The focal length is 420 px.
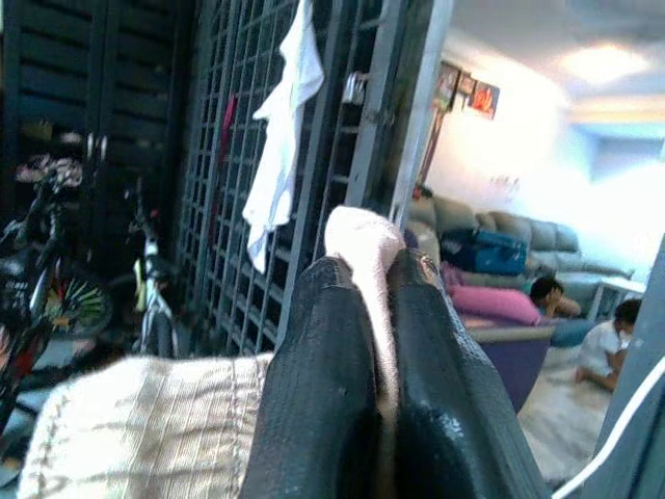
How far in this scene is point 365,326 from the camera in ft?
0.218

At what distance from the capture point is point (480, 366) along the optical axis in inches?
2.48

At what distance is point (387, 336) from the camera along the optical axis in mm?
67

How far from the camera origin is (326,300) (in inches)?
2.78

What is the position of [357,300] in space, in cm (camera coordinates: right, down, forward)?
(0.5, 1.0, 7.1)

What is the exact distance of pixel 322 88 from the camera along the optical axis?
0.905 metres

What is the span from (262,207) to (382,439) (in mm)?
957

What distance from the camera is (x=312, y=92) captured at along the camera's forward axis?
0.911 meters

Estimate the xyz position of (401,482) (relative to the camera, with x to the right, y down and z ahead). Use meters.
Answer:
(0.010, 0.034, 0.060)

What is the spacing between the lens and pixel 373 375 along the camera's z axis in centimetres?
6.2

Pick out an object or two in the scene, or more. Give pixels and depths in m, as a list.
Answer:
- tan cloth (361, 241): 0.087 m

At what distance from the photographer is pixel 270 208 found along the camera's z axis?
0.973 m
